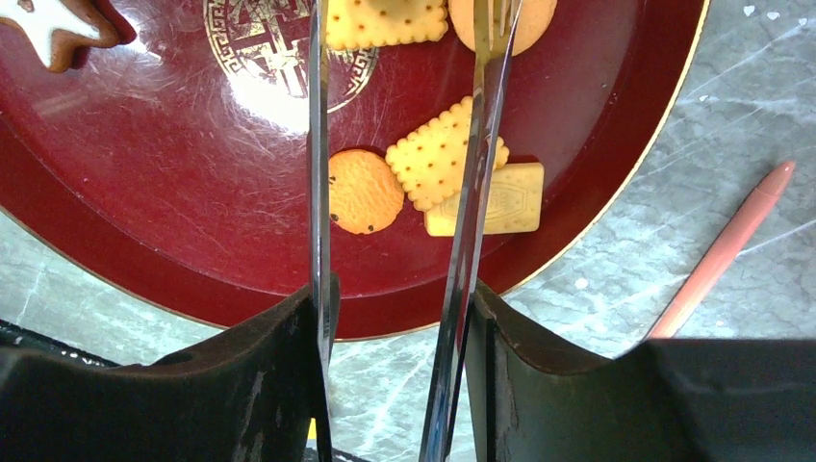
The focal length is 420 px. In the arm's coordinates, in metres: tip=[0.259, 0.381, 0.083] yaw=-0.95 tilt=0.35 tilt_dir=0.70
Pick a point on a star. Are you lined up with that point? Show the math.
Star: at (58, 31)
Where the gripper would land: (408, 204)
Offset right in the picture ≈ -0.131 m
Offset up in the picture ≈ 0.078 m
Picture right, in the arm's axes = (cos(yaw), sin(yaw)) = (cos(-0.95), sin(-0.95)) = (0.582, -0.813)
Picture up, in the arm's axes = (-sin(yaw), cos(yaw)) = (0.813, 0.582)
Move = offset right × picture right + offset up × picture up = -0.131 × (0.582, -0.813) + 0.078 × (0.813, 0.582) = (-0.013, 0.152) m
New position = tip + move = (0.259, 0.381) + (-0.013, 0.152) = (0.246, 0.533) m
Distance to move = √((-0.013)² + 0.152²) = 0.153 m
Lined up (within 0.02 m)? 0.153 ≥ 0.02, so no
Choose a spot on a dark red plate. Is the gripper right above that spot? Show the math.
Dark red plate: at (154, 183)
Where the gripper would land: (408, 204)
Offset right in the picture ≈ -0.125 m
Offset up in the picture ≈ 0.009 m
Picture right, in the arm's axes = (cos(yaw), sin(yaw)) = (cos(-0.95), sin(-0.95)) = (0.582, -0.813)
Picture up, in the arm's axes = (-sin(yaw), cos(yaw)) = (0.813, 0.582)
Move = offset right × picture right + offset up × picture up = -0.125 × (0.582, -0.813) + 0.009 × (0.813, 0.582) = (-0.065, 0.107) m
New position = tip + move = (0.259, 0.381) + (-0.065, 0.107) = (0.194, 0.488) m
Distance to move = √((-0.065)² + 0.107²) = 0.125 m
Lined up (within 0.02 m)? 0.125 ≥ 0.02, so no
